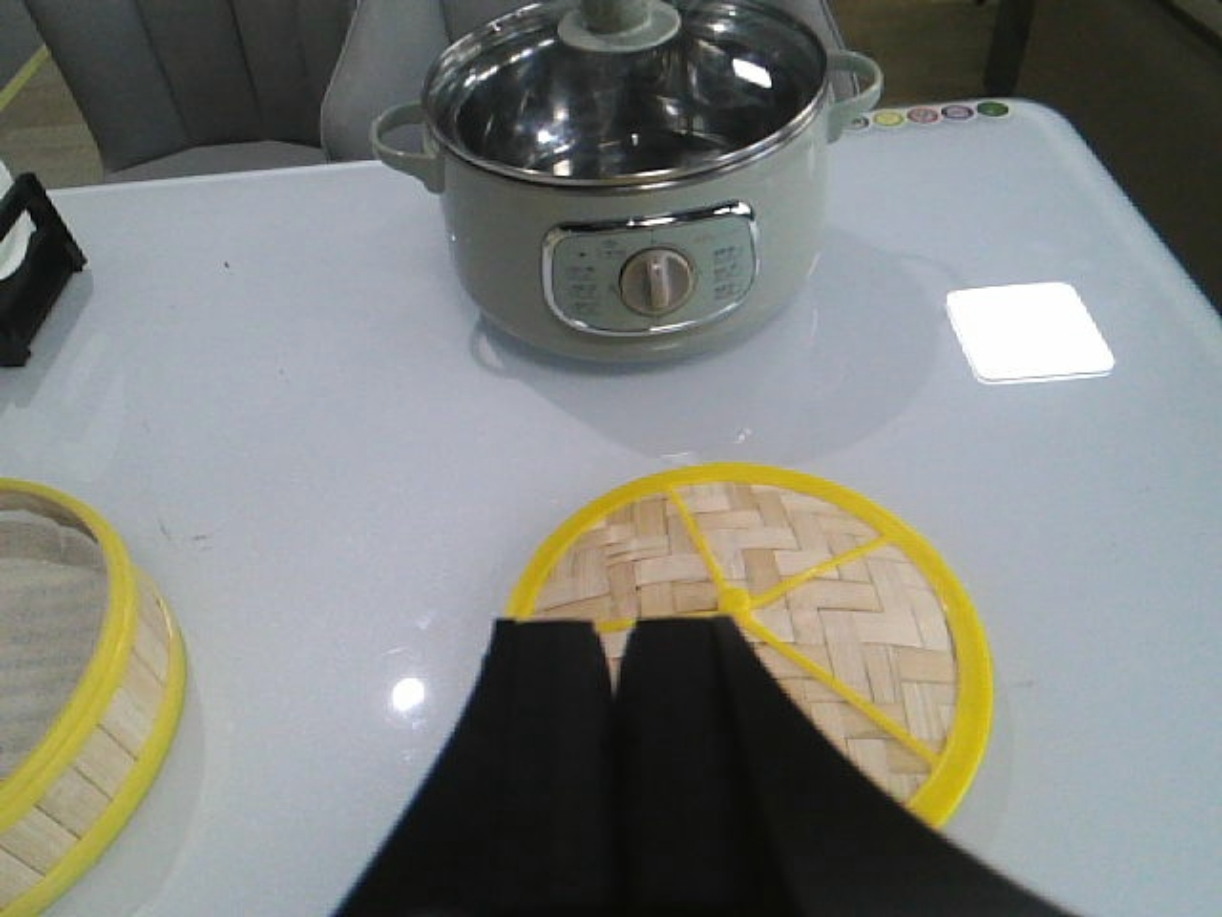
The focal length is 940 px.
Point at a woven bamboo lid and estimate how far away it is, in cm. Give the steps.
Location: (846, 602)
Endpoints: (579, 512), (989, 702)
Apparent size = sqrt((989 - 579)**2 + (702 - 512)**2) = 452 px
True size ~ 21.0 cm
Distance from the camera = focal length * true size / apparent size = 940 * 21.0 / 452 = 43.7 cm
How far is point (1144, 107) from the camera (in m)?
1.278
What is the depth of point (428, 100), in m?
0.563
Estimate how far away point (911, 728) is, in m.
0.393
